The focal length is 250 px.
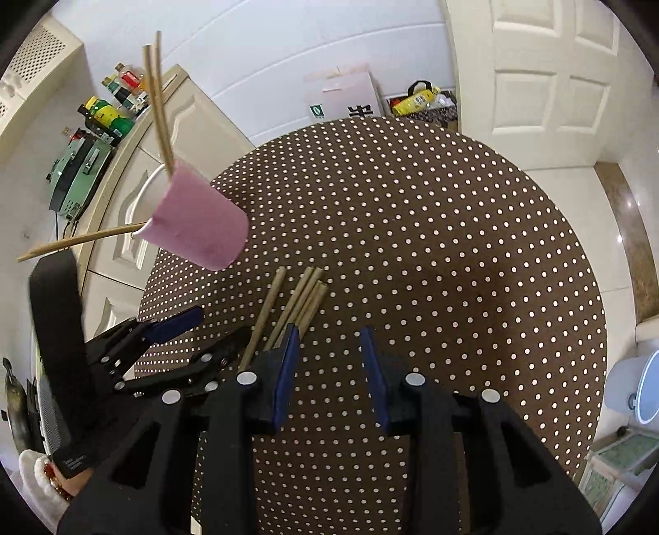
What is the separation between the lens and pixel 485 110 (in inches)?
22.22

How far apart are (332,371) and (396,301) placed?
0.07 metres

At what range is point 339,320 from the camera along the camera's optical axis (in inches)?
7.65

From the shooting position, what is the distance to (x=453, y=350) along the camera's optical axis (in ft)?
0.50

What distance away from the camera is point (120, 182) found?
0.50m

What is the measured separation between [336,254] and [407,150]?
0.404 ft

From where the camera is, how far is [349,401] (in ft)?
0.56

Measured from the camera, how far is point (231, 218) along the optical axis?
0.783 feet

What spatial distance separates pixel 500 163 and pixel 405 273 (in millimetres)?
138

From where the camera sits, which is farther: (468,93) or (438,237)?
(468,93)

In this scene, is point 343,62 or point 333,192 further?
point 343,62

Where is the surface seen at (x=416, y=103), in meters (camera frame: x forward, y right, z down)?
(0.734, 0.313, -0.594)

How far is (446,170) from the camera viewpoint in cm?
19.5

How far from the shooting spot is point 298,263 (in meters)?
0.23

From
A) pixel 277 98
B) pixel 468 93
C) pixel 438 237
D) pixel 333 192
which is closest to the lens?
pixel 438 237

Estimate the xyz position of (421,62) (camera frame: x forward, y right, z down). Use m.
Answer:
(0.624, 0.324, -0.720)

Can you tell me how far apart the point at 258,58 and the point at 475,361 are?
1.02m
